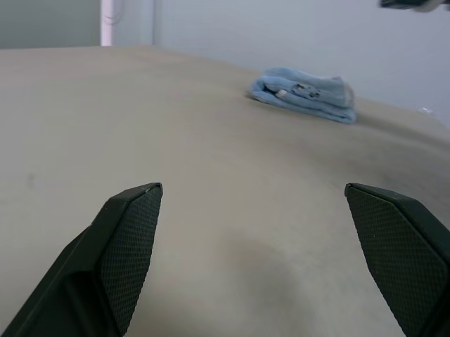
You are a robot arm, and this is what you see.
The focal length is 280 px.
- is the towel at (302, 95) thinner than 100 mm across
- Yes.
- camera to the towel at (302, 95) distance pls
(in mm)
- Around 468 mm.
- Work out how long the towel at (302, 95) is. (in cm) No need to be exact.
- Around 17 cm.
